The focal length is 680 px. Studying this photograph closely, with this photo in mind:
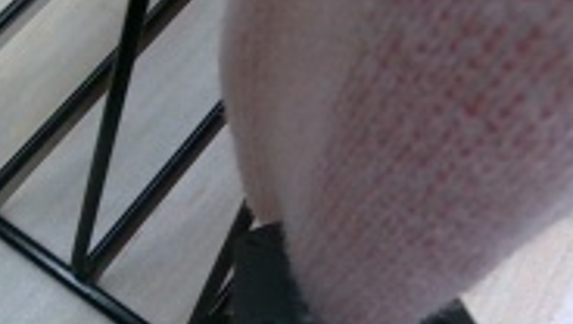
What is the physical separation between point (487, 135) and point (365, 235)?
1.9 centimetres

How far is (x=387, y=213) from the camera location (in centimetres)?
6.9

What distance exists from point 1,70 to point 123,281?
6.9 centimetres

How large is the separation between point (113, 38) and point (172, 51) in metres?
0.02

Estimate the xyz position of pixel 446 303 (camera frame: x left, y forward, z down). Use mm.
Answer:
(-18, 76, 16)

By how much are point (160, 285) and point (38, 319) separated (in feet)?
0.10

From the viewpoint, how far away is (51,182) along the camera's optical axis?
0.17m

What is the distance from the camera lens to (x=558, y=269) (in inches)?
7.00

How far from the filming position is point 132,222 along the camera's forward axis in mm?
168

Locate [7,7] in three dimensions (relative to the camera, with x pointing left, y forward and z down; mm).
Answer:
(78, 191, -43)

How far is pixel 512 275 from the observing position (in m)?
0.18

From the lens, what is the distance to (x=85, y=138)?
7.03 inches

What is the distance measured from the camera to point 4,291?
0.523ft

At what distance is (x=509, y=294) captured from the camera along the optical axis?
0.17m

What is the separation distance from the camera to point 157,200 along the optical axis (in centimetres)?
17.2

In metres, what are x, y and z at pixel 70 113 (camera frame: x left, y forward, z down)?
(0.057, 0.180, -0.013)
